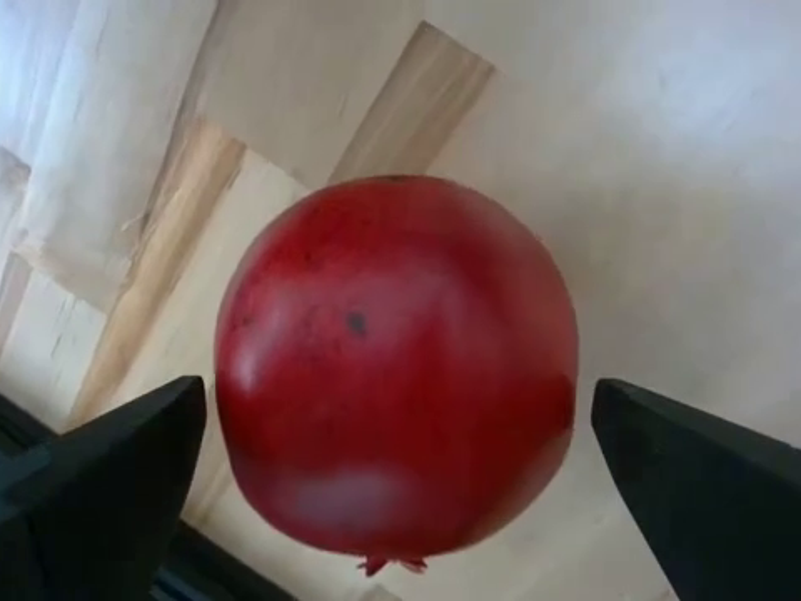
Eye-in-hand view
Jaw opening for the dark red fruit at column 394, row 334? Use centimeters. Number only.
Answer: 6.5
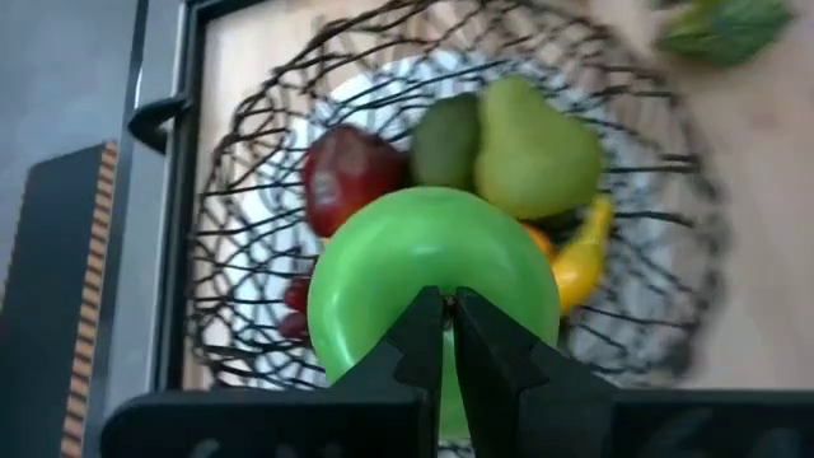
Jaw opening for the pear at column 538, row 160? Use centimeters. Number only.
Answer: 7.1
